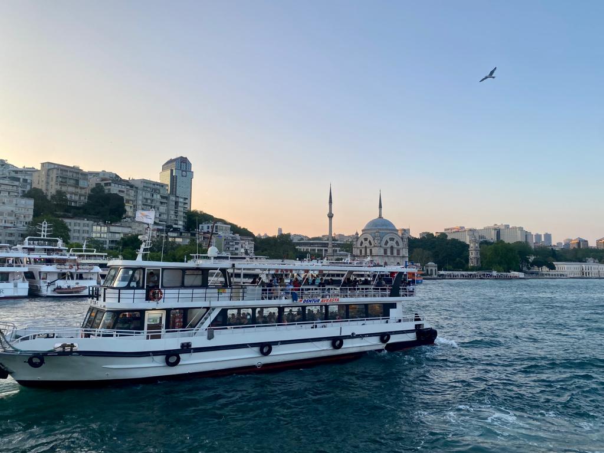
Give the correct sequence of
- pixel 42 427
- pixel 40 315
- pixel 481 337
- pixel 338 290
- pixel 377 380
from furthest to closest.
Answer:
1. pixel 40 315
2. pixel 481 337
3. pixel 338 290
4. pixel 377 380
5. pixel 42 427

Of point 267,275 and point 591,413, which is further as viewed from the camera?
point 267,275

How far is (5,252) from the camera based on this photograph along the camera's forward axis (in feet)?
144

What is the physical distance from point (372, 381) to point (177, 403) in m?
7.13

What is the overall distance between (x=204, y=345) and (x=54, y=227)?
64742 mm

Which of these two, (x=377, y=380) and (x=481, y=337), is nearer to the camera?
(x=377, y=380)

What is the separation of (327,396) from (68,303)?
33.4m

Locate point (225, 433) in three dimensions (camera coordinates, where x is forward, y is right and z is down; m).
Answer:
(10.92, -2.03, 5.46)

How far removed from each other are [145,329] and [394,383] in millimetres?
9222

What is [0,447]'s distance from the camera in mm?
9773

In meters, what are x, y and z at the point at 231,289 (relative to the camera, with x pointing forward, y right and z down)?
(16.47, -2.81, 2.53)

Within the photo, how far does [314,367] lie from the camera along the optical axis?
1697cm

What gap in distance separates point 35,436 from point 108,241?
75.7m

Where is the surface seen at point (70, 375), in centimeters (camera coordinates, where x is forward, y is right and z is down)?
(1301, -729, 469)

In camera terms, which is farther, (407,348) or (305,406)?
(407,348)

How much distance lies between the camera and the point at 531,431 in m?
11.4

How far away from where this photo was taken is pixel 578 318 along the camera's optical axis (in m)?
34.5

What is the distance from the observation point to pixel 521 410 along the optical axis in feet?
42.7

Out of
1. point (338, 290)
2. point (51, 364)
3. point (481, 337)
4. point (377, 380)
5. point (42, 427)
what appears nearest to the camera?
point (42, 427)

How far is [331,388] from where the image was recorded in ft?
48.0

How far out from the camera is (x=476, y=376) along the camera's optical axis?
16609mm

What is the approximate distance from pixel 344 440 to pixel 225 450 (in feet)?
10.1

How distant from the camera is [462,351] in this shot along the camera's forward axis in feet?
68.6
